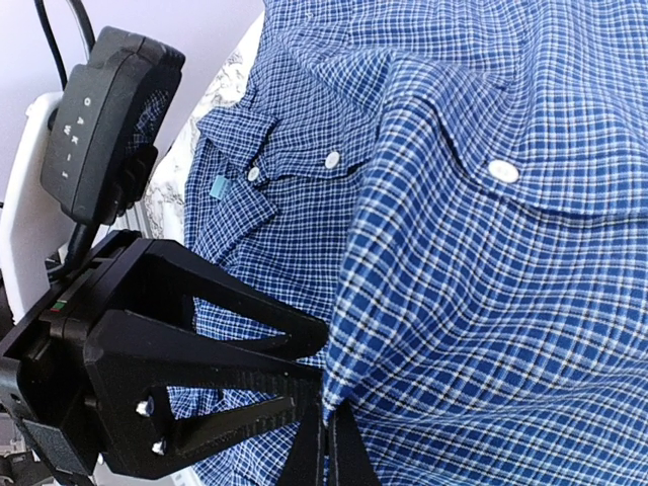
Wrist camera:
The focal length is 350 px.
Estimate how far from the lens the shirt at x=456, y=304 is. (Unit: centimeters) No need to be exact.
13 centimeters.

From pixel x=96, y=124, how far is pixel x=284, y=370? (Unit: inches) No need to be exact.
3 inches.

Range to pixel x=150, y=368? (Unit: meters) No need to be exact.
0.08 meters.

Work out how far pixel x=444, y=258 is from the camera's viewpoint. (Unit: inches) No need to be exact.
5 inches.

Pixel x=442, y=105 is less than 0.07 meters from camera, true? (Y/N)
N.

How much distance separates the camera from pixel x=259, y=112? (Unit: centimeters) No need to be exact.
30 centimeters.

